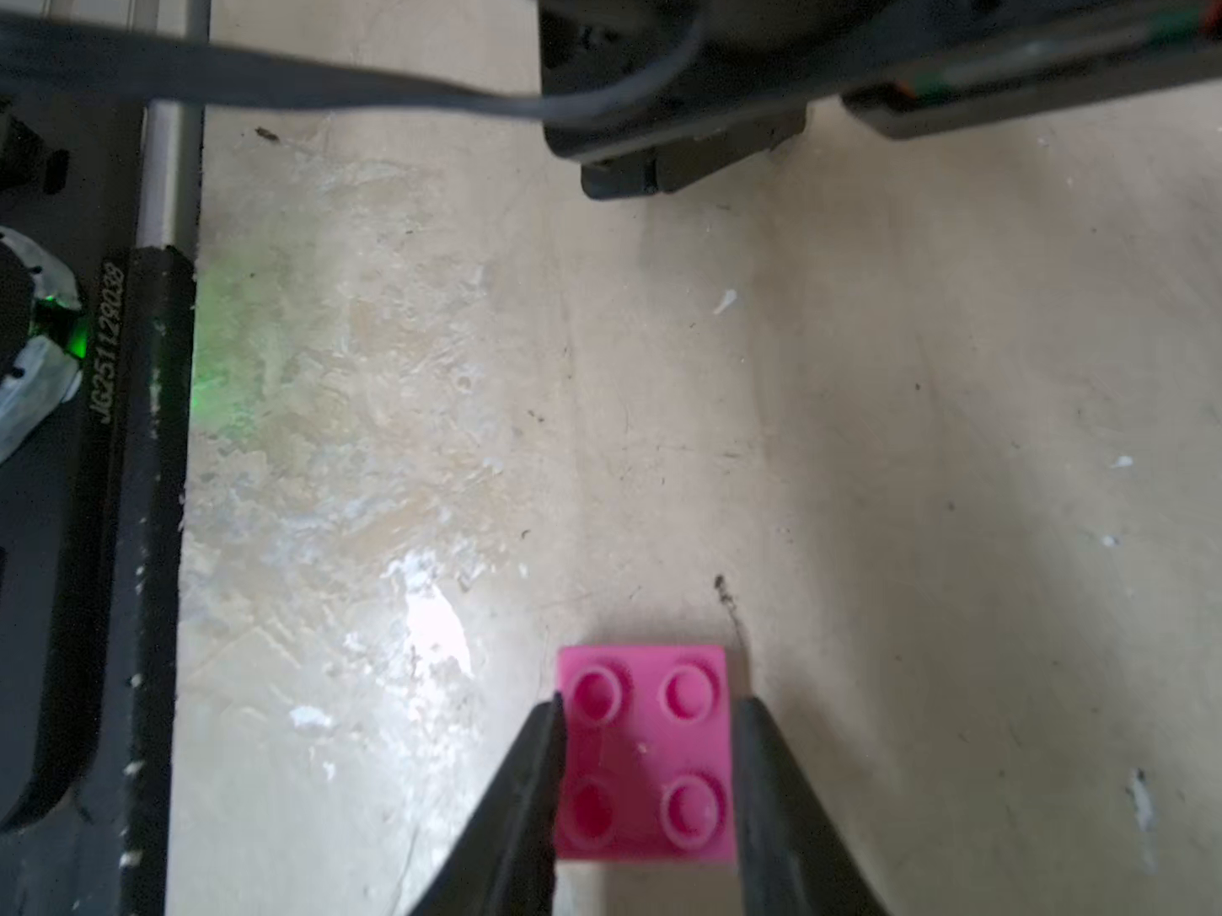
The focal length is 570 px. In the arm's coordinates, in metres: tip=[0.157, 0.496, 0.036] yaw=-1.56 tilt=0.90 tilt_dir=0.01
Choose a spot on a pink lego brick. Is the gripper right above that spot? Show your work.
Pink lego brick: at (646, 754)
Where the gripper would land: (645, 732)
Offset right in the image ≈ 0.000 m
Offset up in the image ≈ -0.003 m
Image right, in the arm's axes = (cos(yaw), sin(yaw)) = (cos(-1.56), sin(-1.56)) = (0.011, -1.000)
Image up, in the arm's axes = (-sin(yaw), cos(yaw)) = (1.000, 0.011)
Move = offset right · image right + offset up · image up = 0.000 · (0.011, -1.000) + (-0.003) · (1.000, 0.011) = (-0.003, 0.000) m
Goal = tip + move = (0.157, 0.496) + (-0.003, 0.000) = (0.154, 0.496) m
Length of the move = √((-0.003)² + 0.000²) = 0.003 m
Lined up (within 0.02 m)? 0.003 < 0.02, so yes
